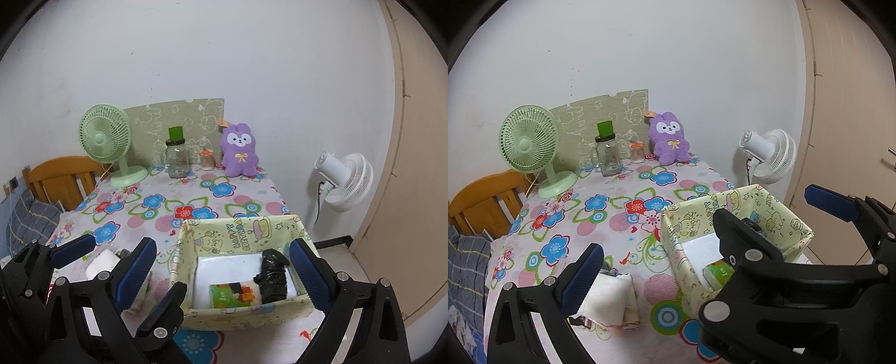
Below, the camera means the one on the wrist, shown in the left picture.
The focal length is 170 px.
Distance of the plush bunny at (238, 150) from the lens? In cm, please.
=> 60.9 cm
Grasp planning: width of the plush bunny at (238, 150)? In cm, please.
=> 12.2 cm
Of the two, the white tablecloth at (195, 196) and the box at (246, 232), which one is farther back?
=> The white tablecloth
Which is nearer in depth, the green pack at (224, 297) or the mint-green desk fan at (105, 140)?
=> The green pack
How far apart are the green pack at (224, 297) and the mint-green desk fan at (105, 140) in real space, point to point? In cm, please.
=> 55.0 cm
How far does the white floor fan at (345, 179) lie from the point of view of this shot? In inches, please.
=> 23.6 in
